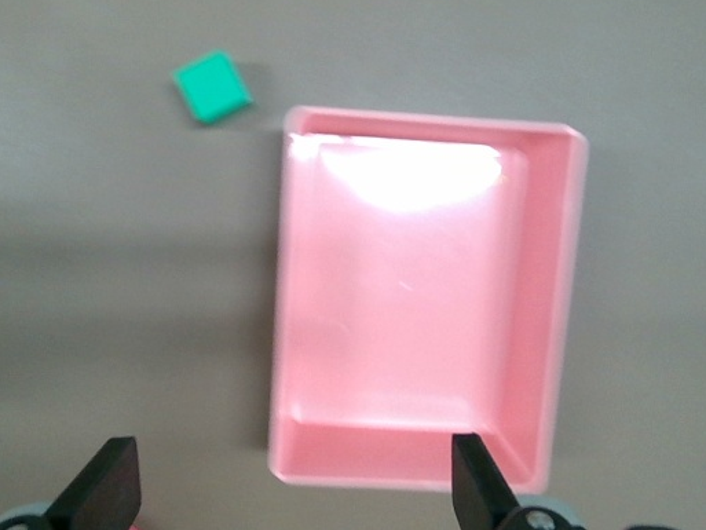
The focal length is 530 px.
Compute the depth of the surface at (275,468) in camera coordinates. Measure in cm. Roughly is fine. Number only. Answer: 47
Report the depth value at the surface at (266,70). Measure in cm. Roughly is fine. Number only. Answer: 51
In the actual world, the surface at (207,419) is how far from the surface at (266,70)? Measure in cm. Roughly is fine. Number only. Answer: 36
Based on this photo, what's the distance between the surface at (150,468) and the surface at (494,258)? Measure in cm. Roughly is fine. Number only. Answer: 43
how about the surface at (207,419), is it farther than 37 cm from the camera
Answer yes or no. Answer: yes
